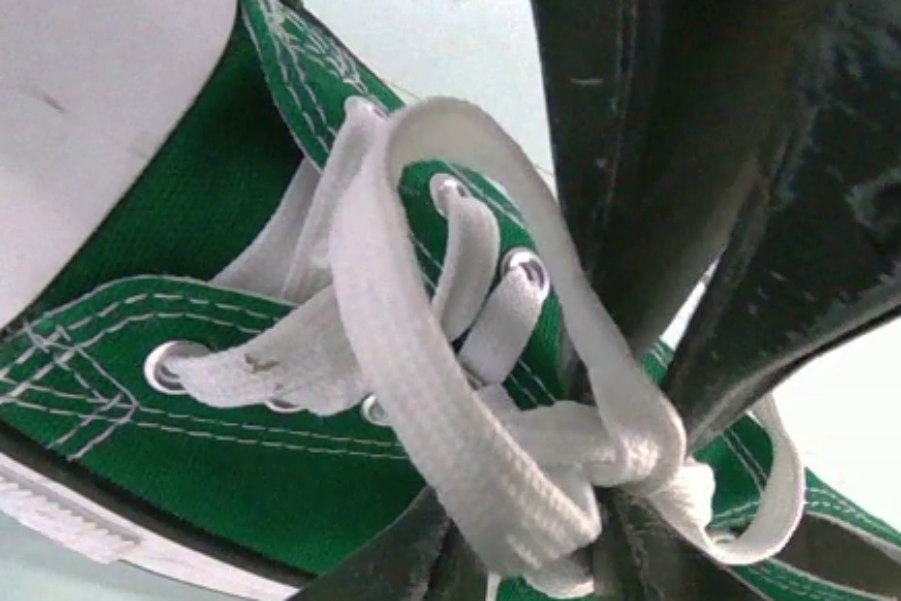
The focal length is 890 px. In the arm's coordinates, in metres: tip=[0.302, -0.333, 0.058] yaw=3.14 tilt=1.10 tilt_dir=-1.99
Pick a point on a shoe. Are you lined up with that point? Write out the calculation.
Shoe: pixel (29, 131)
Where the gripper would land if it went straight down: (388, 467)
Gap right in the image ~ -0.074 m
Gap up in the image ~ 0.045 m
Image right, in the arm's axes = (cos(yaw), sin(yaw)) = (cos(3.14), sin(3.14)) = (-1.000, 0.002)
Image up, in the arm's axes = (-sin(yaw), cos(yaw)) = (-0.002, -1.000)
Move = gap right * image right + gap up * image up = -0.074 * (-1.000, 0.002) + 0.045 * (-0.002, -1.000) = (0.074, -0.045) m
Goal = tip + move = (0.302, -0.333) + (0.074, -0.045) = (0.376, -0.378) m
Distance to move = sqrt(0.074**2 + (-0.045)**2) = 0.087 m
Lined up (within 0.02 m)? 0.087 >= 0.02, so no
